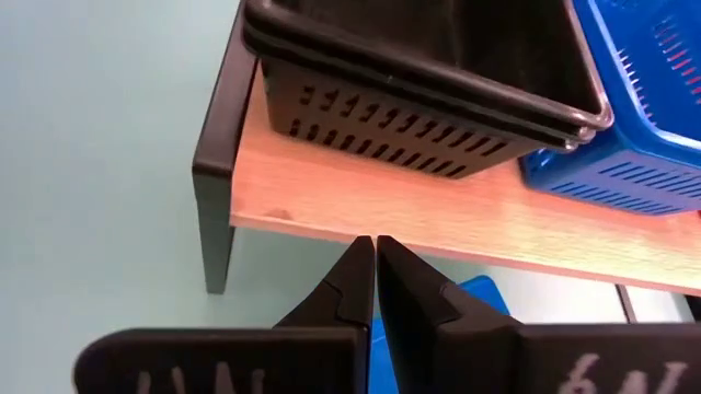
> which one is more distant the black basket seen at (426,66) or the spot at pixel (346,297)
black basket seen at (426,66)
> Quick one: depth of the spot at pixel (280,299) in mm?
258
> Depth check: is the spot at pixel (108,363) in front of the spot at pixel (548,234) from the camera's point of view? Reply YES or NO.
YES
> Between the spot at pixel (31,78) and the spot at pixel (662,76), which is at greater depth?
spot at pixel (31,78)
> How far is the spot at pixel (29,319) from where the picture was taken in mm?
208
> If I drew a straight line from the black basket seen at (426,66) to the spot at pixel (29,319), how long would it be in mm?
260
